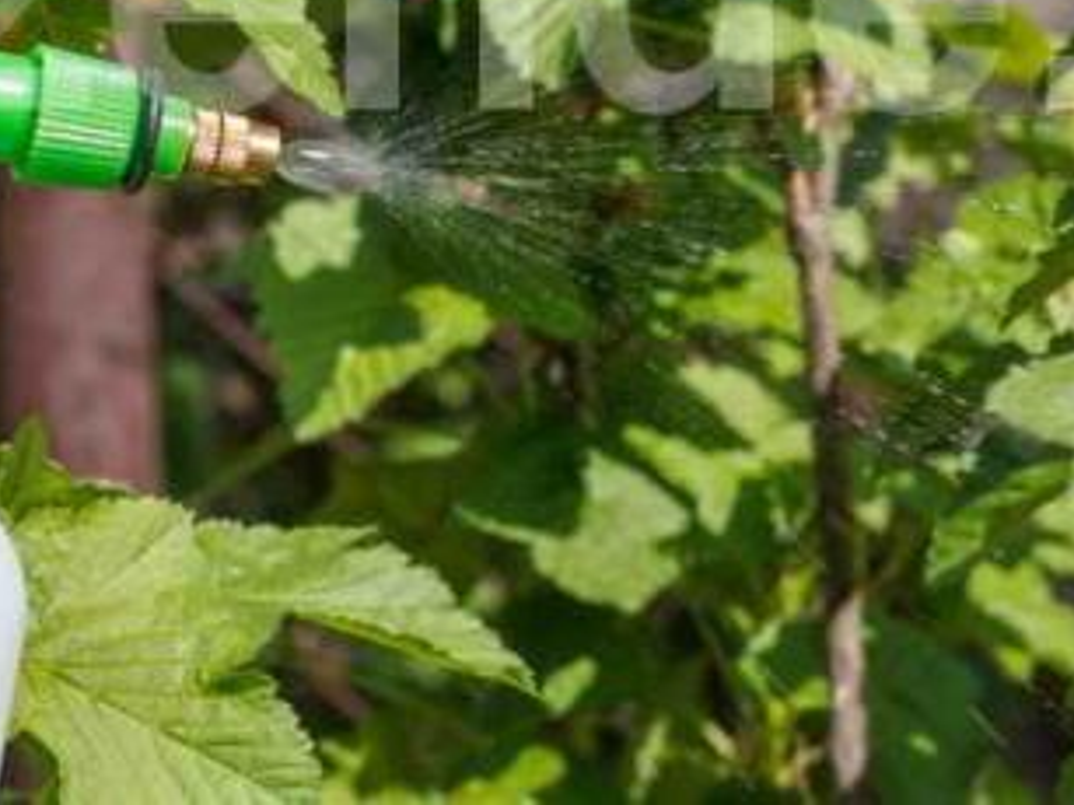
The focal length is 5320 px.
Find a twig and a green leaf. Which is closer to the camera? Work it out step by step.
Twig: at (834, 414), depth ≈ 131.0 cm
Green leaf: at (194, 635), depth ≈ 109.6 cm
Compare the depths: 109.6 < 131.0
Closer: green leaf
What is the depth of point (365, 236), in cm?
139.7
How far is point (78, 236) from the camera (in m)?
1.585
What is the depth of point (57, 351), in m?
1.575
